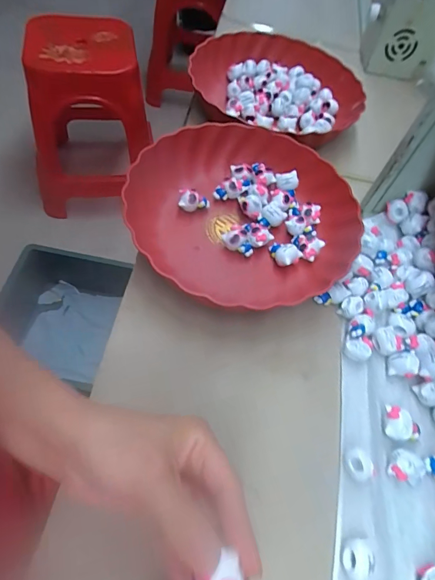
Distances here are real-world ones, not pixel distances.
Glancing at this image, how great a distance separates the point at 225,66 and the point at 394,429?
53.4 cm

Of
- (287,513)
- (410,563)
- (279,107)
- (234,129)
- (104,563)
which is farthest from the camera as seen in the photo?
(279,107)

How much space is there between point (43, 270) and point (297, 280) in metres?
0.897

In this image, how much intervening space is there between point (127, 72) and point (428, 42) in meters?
0.716

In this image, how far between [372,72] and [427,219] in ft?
1.267

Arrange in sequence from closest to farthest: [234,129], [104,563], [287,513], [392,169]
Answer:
1. [104,563]
2. [287,513]
3. [392,169]
4. [234,129]

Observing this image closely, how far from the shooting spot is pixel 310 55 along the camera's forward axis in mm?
577

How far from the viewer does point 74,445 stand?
0.687ft

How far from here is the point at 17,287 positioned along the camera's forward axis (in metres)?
1.090

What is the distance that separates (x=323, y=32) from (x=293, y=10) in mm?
103

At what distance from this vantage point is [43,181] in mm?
1269

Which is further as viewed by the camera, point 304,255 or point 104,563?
point 304,255

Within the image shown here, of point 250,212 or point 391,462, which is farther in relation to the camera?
point 250,212

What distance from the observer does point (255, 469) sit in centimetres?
36.5

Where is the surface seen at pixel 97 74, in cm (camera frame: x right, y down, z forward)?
(-31.3, -56.0, 97.0)

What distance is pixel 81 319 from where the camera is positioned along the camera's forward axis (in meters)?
1.140

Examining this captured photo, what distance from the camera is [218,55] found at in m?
0.544

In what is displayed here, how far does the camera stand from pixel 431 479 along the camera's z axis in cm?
30.0

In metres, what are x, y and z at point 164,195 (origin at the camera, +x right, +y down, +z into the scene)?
(-0.060, -0.108, 0.423)

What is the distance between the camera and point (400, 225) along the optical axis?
421mm

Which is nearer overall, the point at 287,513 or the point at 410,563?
the point at 410,563

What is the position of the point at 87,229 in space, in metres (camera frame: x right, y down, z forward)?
(-0.454, -0.210, 1.299)

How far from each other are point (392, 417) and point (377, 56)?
1.969ft
